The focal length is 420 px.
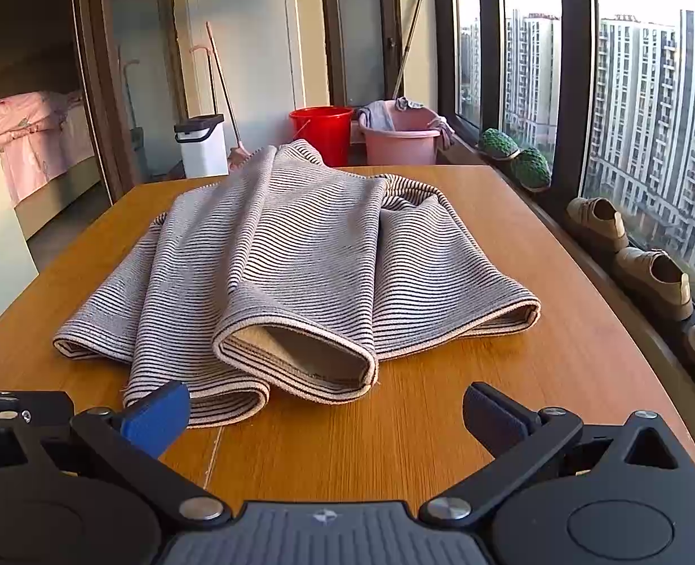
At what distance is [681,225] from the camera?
28.85 inches

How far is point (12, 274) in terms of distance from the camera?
2.424 feet

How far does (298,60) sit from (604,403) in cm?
232.5

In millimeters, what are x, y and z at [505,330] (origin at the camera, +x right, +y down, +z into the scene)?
(102, 31, 257)

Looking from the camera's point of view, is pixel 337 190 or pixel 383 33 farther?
pixel 383 33

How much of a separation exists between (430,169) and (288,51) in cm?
192.3

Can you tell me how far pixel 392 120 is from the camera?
6.911 ft

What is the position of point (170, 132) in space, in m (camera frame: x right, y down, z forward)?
(-0.996, -0.855, 2.134)

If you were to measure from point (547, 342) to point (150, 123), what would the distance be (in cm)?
235.1

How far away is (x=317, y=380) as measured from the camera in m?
0.214

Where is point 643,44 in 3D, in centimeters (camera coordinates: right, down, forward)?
(73.1, -57.5, 70.9)

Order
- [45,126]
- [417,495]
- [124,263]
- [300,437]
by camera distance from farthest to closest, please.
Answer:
[45,126]
[124,263]
[300,437]
[417,495]

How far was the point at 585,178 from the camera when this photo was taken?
108.7 centimetres

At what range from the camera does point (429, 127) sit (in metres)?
1.941

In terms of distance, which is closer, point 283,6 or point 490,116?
point 490,116

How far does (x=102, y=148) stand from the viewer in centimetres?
138.6

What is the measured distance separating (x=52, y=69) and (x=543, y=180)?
3243 millimetres

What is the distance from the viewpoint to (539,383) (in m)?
0.224

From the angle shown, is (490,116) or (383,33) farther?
(383,33)

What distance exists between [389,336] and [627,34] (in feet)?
3.552

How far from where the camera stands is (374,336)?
248 mm

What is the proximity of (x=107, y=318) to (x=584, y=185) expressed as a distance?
4.118ft

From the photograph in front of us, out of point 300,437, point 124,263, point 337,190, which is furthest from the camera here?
point 337,190
